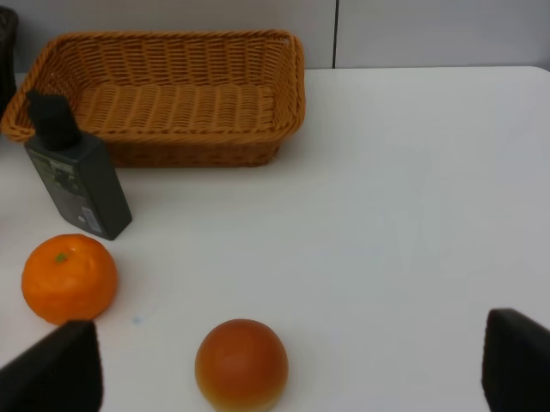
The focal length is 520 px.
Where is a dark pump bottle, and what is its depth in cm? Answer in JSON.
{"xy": [74, 171], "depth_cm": 42.2}
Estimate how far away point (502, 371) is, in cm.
11.0
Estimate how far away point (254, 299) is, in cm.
43.9
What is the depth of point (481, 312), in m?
0.422
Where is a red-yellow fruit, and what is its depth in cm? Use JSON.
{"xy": [241, 365], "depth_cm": 34.7}
